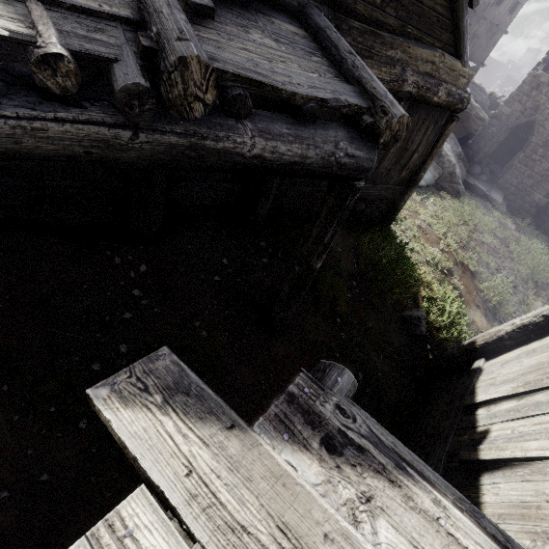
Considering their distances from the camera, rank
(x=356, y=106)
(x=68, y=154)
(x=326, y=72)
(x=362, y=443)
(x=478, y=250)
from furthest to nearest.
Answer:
1. (x=478, y=250)
2. (x=326, y=72)
3. (x=356, y=106)
4. (x=68, y=154)
5. (x=362, y=443)

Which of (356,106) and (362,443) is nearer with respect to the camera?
(362,443)

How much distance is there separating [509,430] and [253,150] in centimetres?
481

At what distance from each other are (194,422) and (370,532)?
973mm

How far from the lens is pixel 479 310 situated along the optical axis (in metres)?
9.85

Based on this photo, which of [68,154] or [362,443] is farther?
[68,154]

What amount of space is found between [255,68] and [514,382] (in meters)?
5.75

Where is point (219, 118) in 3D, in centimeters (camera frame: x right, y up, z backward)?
(-45, 129, -249)

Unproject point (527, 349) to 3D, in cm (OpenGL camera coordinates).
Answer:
(438, -129, -535)

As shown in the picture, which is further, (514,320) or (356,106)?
(514,320)

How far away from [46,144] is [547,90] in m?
24.4

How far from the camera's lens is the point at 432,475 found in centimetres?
175

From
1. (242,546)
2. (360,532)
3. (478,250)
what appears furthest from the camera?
(478,250)

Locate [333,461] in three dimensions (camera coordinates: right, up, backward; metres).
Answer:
(0.31, -0.98, -1.66)

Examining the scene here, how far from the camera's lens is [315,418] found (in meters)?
1.81

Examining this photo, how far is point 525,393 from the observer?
14.6 ft

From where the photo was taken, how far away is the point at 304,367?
5955mm

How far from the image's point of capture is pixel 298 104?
2825 millimetres

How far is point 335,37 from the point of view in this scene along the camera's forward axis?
3660mm

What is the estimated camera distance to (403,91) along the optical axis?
5652 millimetres

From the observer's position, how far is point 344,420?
182 cm

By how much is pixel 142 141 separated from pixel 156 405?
178 centimetres

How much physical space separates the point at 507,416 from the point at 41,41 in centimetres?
622
